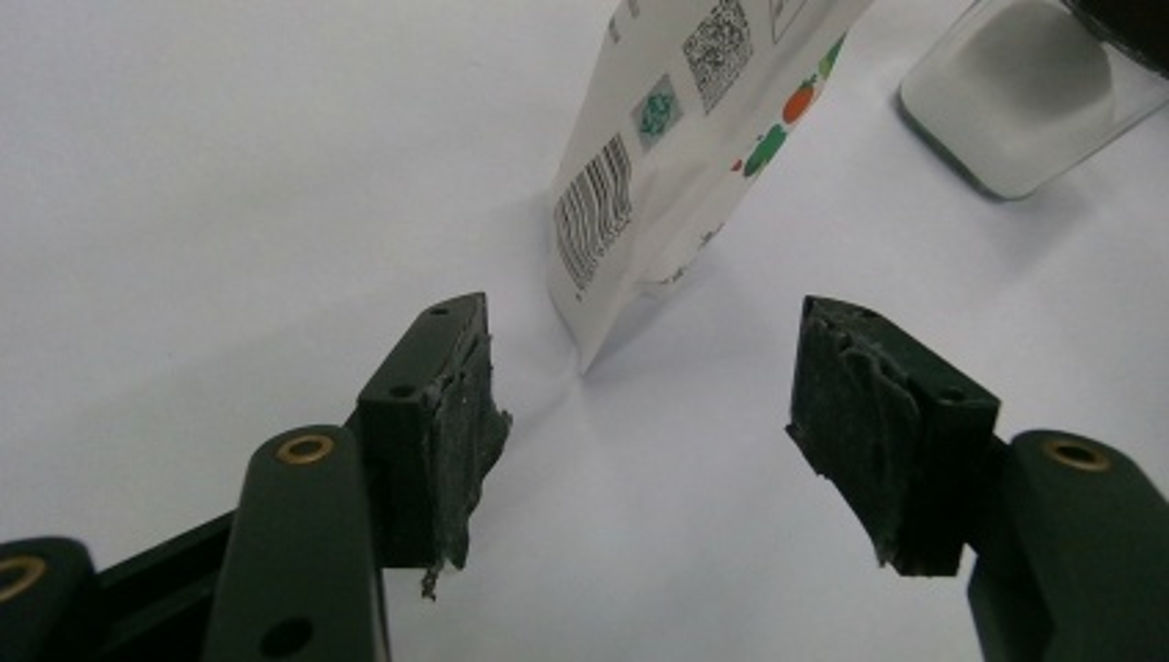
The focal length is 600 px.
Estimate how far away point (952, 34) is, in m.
0.23
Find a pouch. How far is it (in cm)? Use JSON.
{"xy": [690, 136], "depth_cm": 11.3}
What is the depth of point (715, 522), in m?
0.15
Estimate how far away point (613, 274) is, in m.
0.13
